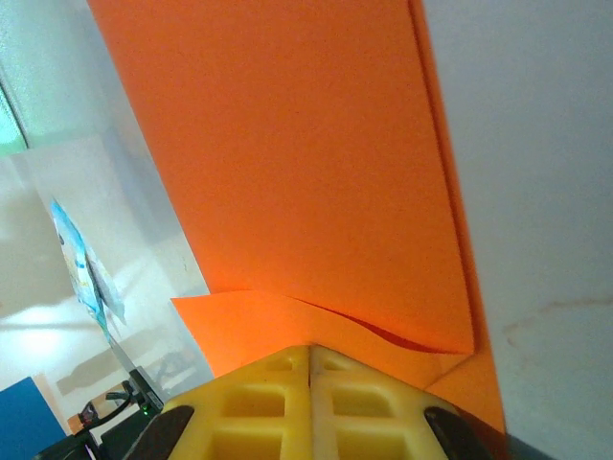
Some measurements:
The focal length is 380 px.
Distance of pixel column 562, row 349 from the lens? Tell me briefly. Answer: About 4.7 centimetres from the camera.
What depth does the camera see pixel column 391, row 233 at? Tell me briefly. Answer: 6.0 centimetres, roughly.
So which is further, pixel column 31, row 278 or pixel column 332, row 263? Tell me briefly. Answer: Pixel column 31, row 278 sits farther back.
